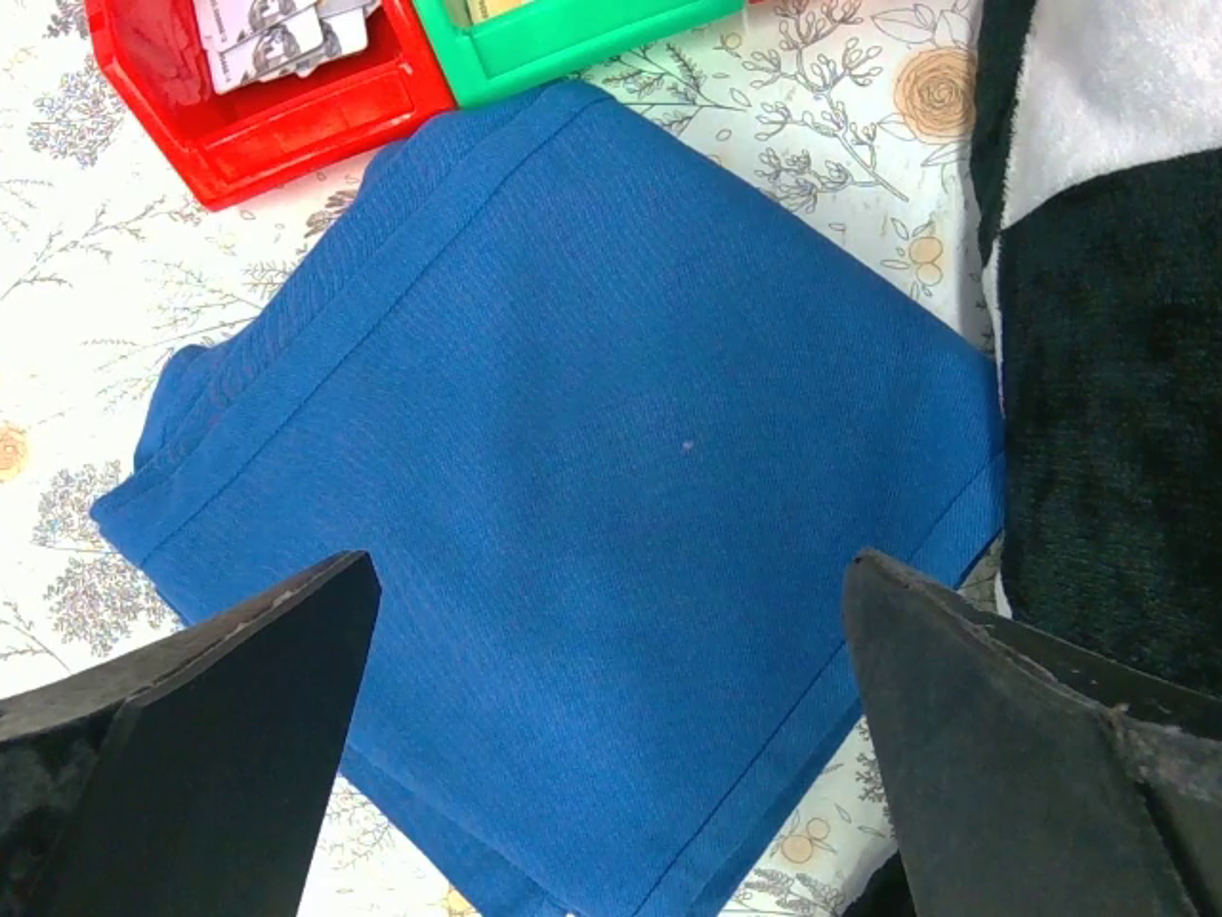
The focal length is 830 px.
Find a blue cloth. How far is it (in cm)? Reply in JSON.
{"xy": [575, 390], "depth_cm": 31.2}
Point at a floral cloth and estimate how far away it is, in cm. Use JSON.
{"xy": [14, 258], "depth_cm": 40.3}
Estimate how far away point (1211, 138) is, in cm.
18.9
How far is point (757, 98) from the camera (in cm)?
34.2
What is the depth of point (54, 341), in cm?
39.5
